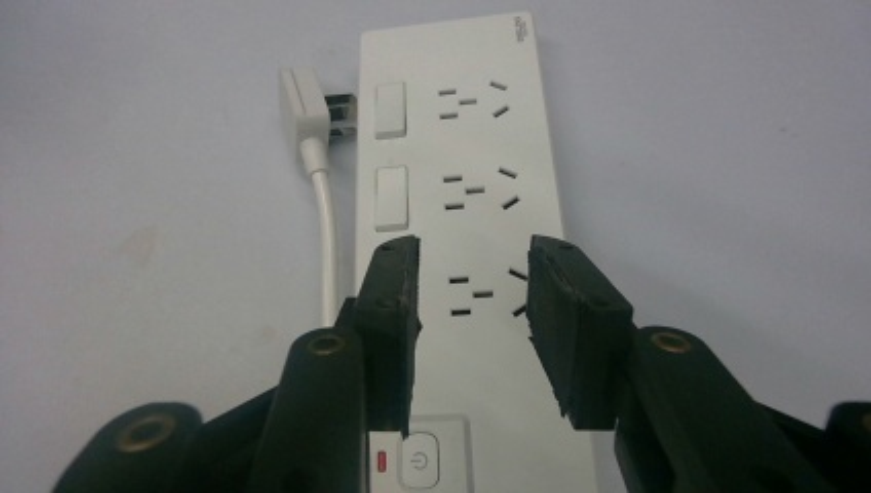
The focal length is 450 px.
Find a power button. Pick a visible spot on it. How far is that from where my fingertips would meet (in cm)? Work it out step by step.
Where the fingertips would meet: pixel (470, 271), depth ≈ 11.2 cm
Power button: pixel (422, 444), depth ≈ 15.9 cm
Ahead = object depth - fingertip depth = 15.9 - 11.2 = 4.7 cm
Right of the fingertips ≈ -1.3 cm
Down from the fingertips ≈ 6.4 cm
Distance = √(ahead² + right² + down²) = √(4.7² + (-1.3)² + 6.4²) = 8.0 cm
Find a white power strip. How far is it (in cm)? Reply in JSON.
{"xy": [455, 169], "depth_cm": 19.2}
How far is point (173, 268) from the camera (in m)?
0.221
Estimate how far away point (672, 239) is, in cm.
19.4
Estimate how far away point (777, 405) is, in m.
0.170
